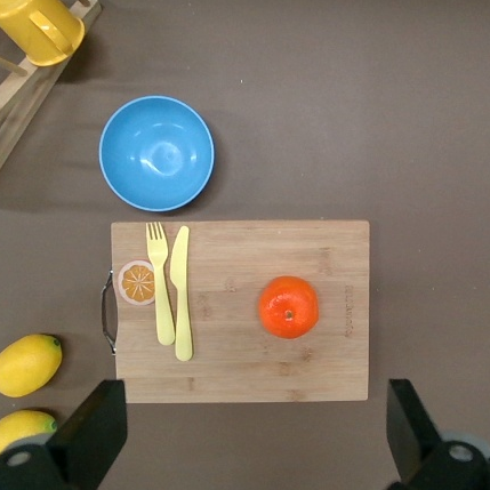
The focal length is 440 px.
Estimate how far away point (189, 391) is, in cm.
57.4
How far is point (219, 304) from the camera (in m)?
0.569
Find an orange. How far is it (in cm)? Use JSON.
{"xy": [288, 299], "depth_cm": 51.4}
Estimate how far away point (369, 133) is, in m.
0.571
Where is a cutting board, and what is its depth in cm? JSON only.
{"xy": [240, 362], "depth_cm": 57.3}
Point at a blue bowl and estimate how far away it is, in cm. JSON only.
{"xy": [157, 143], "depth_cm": 55.4}
